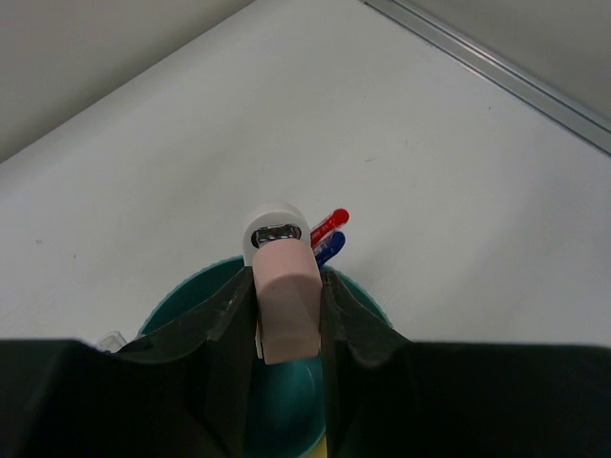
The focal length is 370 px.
the pink eraser @ (285, 298) depth from viewpoint - 11.7cm
camera depth of the point at (284, 160) - 34.9cm
the point at (177, 178) range from camera - 33.5cm
measured depth of the point at (440, 164) - 35.9cm
sensor-to-point at (510, 337) distance - 29.6cm
